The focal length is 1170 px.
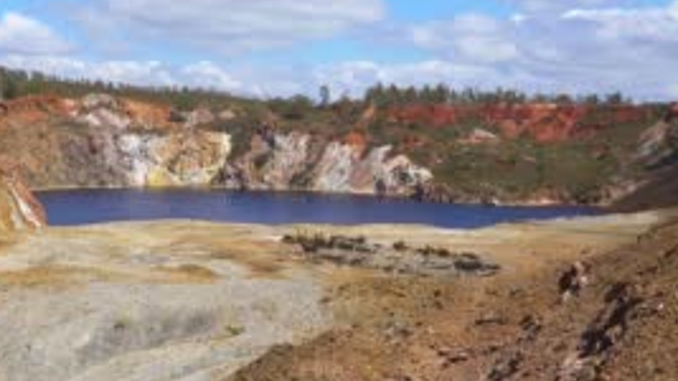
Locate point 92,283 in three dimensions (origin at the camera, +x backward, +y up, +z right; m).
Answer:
(-37.49, -3.04, -8.02)

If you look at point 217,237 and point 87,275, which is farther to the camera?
point 217,237

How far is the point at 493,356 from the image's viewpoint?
25.1 m

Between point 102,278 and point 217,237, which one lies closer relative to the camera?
point 102,278

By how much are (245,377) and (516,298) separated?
28.5ft

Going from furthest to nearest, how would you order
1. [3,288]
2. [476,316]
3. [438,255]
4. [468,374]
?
1. [438,255]
2. [3,288]
3. [476,316]
4. [468,374]

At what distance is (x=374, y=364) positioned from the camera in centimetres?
2559

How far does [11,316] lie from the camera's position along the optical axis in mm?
33404

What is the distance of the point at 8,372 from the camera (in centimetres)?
3032

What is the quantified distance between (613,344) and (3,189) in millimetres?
53741

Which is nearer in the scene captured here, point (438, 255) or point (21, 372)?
point (21, 372)

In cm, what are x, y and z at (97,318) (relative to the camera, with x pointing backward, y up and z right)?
(-3304, -370, -692)

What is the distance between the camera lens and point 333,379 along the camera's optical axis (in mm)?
24061

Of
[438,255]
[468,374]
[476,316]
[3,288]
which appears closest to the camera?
[468,374]

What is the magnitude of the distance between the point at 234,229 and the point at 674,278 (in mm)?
40145

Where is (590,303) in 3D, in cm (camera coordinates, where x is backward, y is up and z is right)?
(-2451, -228, 500)

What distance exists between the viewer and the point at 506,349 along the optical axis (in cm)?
2508

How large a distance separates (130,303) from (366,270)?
38.5ft

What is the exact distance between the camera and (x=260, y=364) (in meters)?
26.2

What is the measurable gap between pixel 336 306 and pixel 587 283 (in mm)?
9448

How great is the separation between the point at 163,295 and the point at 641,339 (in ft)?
62.8

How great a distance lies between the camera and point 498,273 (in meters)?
41.8

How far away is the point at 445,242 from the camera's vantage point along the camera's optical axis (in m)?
53.5
